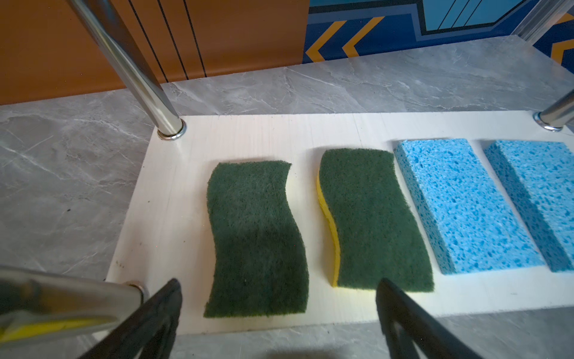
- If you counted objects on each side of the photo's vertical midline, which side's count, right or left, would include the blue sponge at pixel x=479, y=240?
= right
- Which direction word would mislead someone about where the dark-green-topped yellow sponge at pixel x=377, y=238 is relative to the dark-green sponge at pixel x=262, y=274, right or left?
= left
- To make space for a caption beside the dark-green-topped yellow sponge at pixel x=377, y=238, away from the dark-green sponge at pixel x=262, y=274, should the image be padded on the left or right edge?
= right
